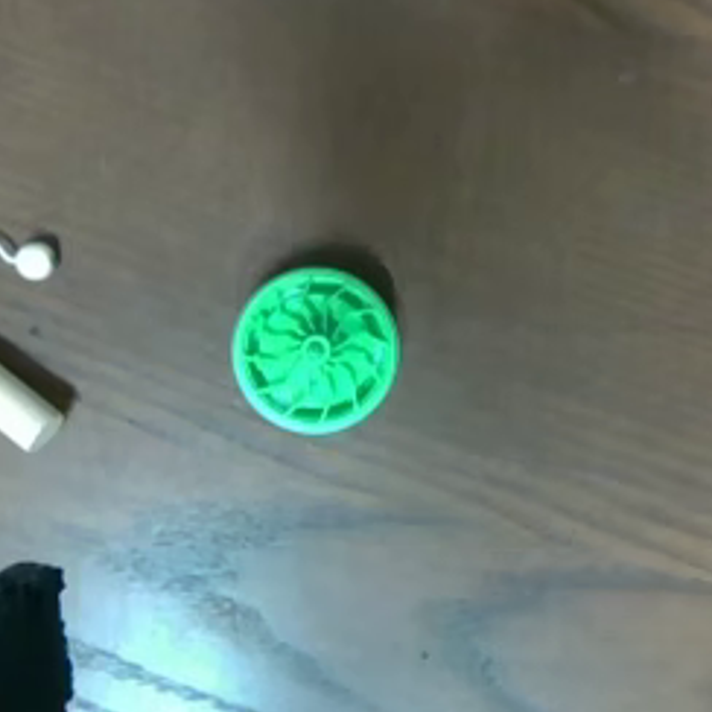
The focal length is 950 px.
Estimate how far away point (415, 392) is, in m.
0.325
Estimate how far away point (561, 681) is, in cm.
32.4
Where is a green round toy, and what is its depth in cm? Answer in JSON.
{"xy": [319, 348], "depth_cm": 29.7}
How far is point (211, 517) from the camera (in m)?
0.314
